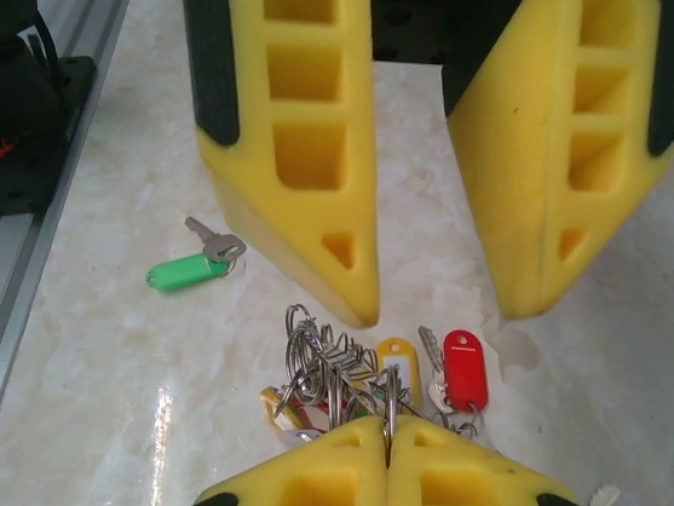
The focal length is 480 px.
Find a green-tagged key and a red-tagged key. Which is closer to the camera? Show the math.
Green-tagged key: at (189, 270), depth ≈ 29.3 cm
Red-tagged key: at (466, 390), depth ≈ 24.4 cm
Comparison: 24.4 < 29.3
Answer: red-tagged key
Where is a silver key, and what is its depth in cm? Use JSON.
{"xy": [222, 246], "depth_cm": 31.1}
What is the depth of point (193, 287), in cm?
29.4
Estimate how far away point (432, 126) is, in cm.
39.7
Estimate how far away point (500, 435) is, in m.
0.241
